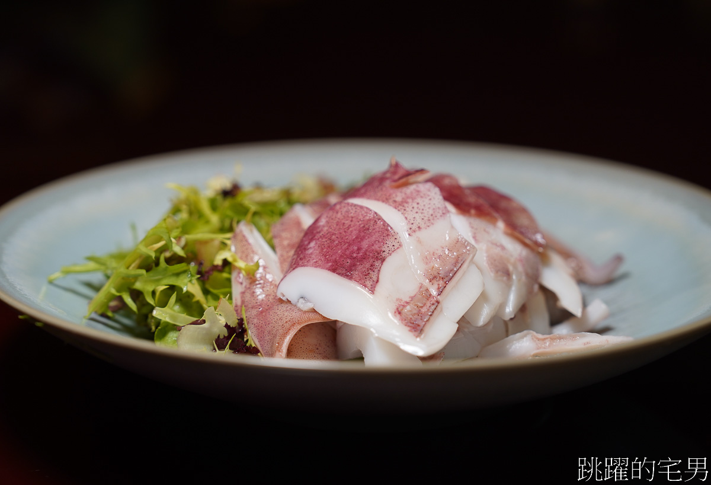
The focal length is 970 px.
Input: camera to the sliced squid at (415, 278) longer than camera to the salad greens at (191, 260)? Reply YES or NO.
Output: NO
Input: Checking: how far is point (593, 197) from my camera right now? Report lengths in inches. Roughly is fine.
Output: About 17 in
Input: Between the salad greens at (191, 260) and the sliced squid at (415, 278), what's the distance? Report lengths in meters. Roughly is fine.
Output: About 0.10 m
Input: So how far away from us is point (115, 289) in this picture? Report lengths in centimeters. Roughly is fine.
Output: About 33 cm
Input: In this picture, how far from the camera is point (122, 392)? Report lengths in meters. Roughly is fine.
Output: About 0.31 m
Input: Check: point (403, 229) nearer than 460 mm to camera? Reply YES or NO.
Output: YES
